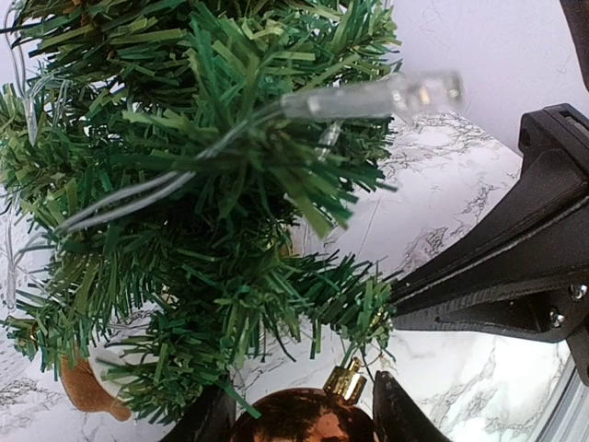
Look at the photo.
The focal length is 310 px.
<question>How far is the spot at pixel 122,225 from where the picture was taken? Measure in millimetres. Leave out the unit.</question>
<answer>76</answer>
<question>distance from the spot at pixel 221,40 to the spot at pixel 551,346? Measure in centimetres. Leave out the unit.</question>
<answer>37.6</answer>
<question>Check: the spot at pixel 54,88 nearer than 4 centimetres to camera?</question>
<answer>no</answer>
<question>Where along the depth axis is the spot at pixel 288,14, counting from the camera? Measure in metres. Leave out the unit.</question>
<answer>0.075</answer>
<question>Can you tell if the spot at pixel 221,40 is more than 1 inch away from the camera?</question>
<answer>yes</answer>
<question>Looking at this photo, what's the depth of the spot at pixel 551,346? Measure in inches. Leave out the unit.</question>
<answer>9.4</answer>
